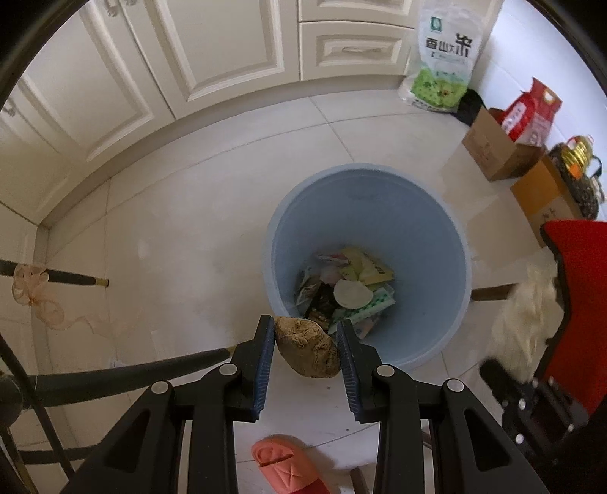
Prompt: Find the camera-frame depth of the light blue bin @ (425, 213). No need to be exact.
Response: 10 in

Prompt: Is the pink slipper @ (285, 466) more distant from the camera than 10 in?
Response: Yes

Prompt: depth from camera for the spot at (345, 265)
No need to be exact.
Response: 17 in

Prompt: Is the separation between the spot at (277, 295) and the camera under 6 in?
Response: No

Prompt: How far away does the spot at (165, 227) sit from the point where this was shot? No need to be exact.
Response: 20 in

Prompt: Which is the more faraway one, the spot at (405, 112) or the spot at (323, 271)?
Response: The spot at (405, 112)

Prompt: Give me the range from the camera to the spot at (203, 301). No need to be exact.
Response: 18 in

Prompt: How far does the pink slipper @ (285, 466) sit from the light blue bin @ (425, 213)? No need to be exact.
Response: 19 in

